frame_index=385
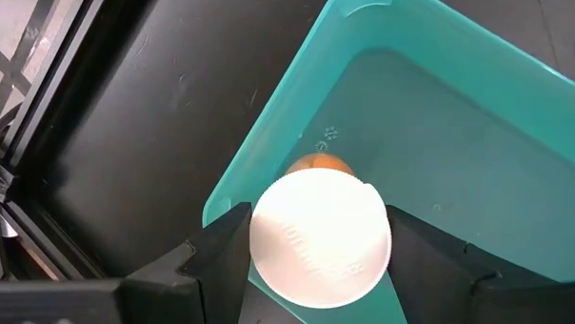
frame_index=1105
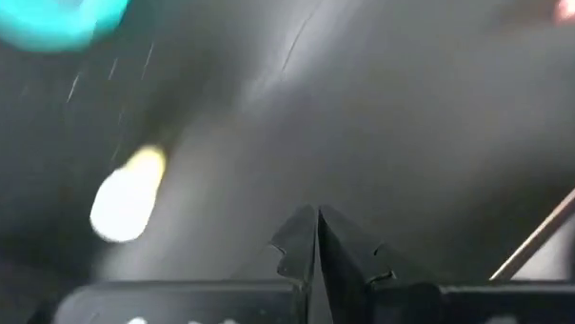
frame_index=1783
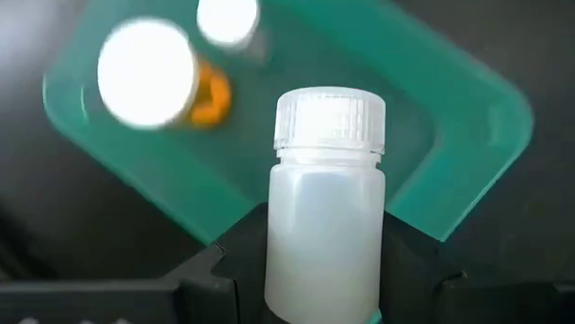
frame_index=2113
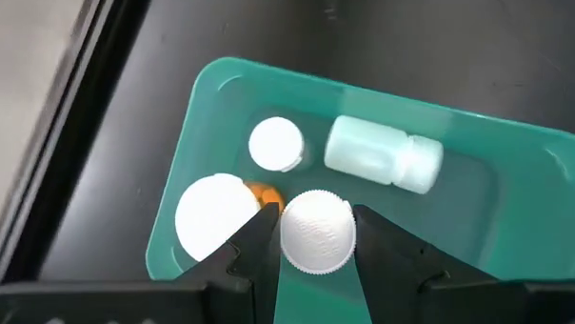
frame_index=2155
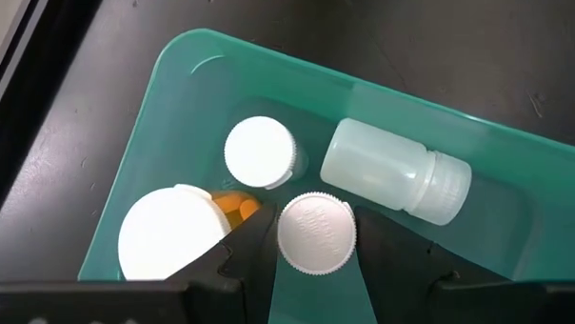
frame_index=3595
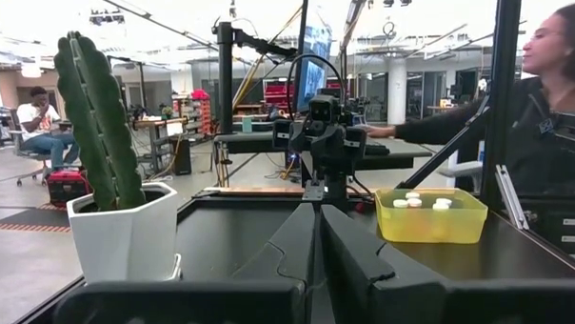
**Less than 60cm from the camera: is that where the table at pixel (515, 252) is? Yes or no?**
yes

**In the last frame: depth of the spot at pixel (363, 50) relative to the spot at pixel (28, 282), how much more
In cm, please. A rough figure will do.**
208cm

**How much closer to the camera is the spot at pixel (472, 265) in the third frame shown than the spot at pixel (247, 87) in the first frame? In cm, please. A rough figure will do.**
12cm

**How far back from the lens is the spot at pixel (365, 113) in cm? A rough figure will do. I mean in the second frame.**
22cm

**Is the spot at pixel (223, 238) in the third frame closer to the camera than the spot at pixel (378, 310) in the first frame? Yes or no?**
yes

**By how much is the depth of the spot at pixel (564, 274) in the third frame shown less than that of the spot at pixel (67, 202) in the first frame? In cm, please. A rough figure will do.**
6cm

